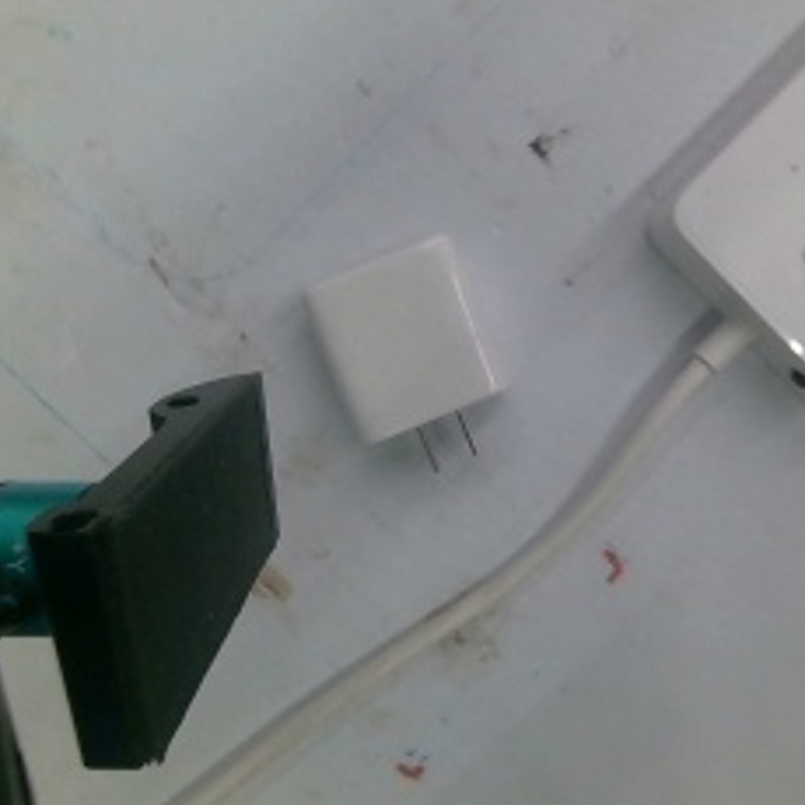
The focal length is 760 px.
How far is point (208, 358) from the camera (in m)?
0.244
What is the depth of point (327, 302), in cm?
21.9
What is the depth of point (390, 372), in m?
0.220
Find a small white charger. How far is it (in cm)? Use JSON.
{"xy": [404, 337], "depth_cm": 21.9}
